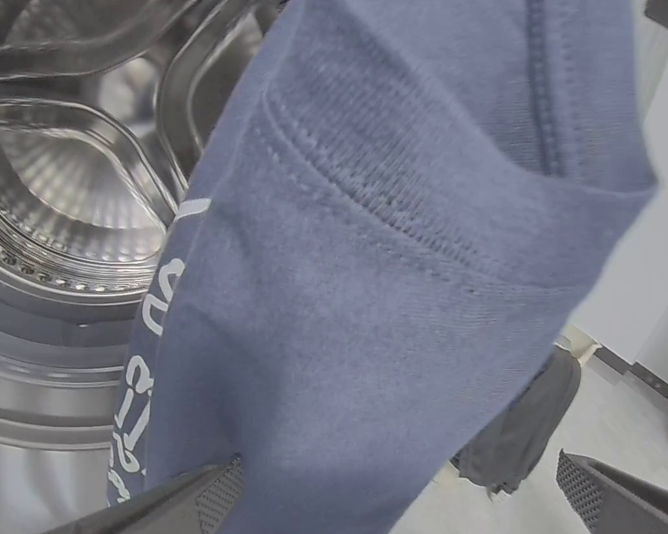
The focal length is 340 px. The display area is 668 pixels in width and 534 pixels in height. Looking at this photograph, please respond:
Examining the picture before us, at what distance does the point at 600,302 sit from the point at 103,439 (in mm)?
2518

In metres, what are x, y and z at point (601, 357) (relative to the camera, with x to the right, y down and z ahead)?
(1.790, 0.604, 1.779)

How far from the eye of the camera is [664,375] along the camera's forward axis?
155.2cm

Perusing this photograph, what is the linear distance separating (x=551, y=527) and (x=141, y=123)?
1032mm

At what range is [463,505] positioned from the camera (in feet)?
1.751

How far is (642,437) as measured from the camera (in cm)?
95.2

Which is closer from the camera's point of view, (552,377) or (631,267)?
(552,377)

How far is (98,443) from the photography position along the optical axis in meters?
0.224

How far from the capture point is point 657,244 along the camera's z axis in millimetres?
1548

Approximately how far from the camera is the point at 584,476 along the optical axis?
6.5cm

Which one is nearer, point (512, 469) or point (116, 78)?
point (116, 78)

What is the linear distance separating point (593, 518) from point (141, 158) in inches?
21.12

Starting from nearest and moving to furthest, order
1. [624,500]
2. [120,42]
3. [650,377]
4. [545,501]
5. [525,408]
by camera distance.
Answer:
[624,500] → [120,42] → [525,408] → [545,501] → [650,377]

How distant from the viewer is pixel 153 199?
46.0 cm

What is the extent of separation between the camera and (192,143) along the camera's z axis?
44.8cm

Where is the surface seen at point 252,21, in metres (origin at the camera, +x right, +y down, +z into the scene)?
(-0.120, -0.331, 0.403)

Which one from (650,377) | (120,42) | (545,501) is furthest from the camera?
(650,377)

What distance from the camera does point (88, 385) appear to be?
208 mm

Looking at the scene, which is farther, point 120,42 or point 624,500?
point 120,42

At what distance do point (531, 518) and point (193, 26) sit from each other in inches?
40.91

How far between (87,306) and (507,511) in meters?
0.787

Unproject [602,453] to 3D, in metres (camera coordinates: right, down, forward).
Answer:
(0.877, 0.624, 0.794)

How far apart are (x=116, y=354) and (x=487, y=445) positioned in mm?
491
